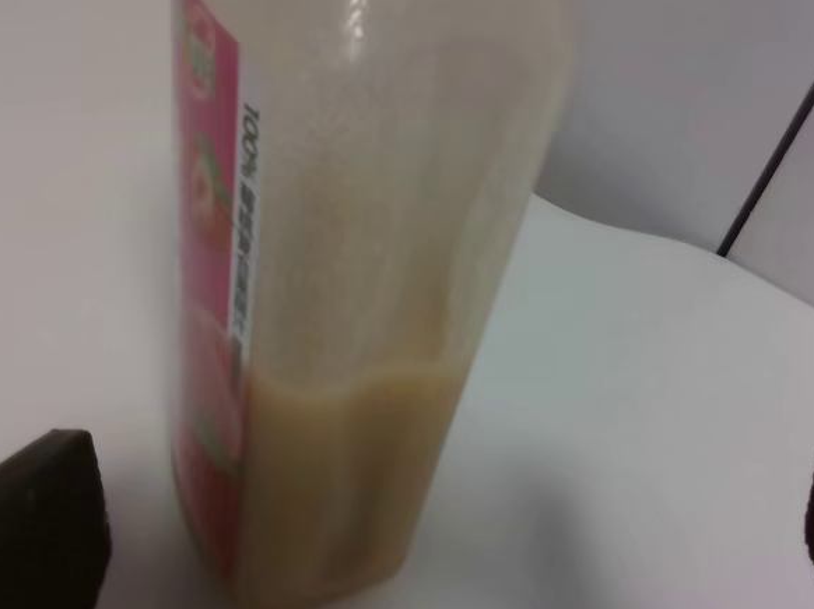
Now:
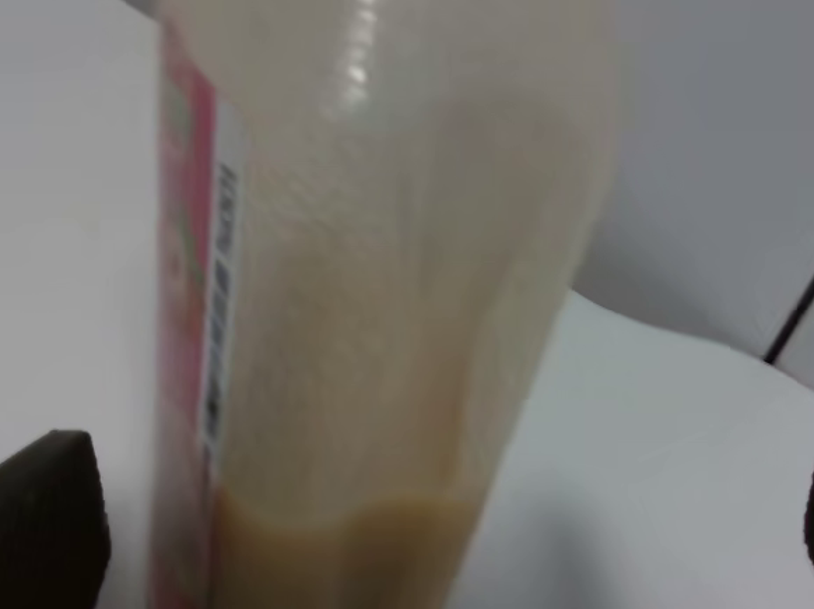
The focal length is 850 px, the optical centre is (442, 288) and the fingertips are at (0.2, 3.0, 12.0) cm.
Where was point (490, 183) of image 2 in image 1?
[463, 107]
